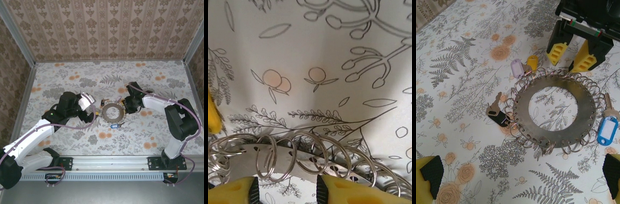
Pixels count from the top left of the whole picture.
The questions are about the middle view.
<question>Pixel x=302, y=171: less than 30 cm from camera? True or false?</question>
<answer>true</answer>
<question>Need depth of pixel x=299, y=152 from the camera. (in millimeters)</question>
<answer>Close to 115 mm.</answer>
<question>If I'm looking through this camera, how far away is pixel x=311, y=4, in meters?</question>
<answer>0.066 m or so.</answer>
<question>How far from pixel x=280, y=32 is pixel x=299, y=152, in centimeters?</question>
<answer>Estimated: 6.6 cm.</answer>
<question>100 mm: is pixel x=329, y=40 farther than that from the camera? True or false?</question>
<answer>false</answer>
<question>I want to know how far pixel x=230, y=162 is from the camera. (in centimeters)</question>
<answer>Around 14.0 cm.</answer>
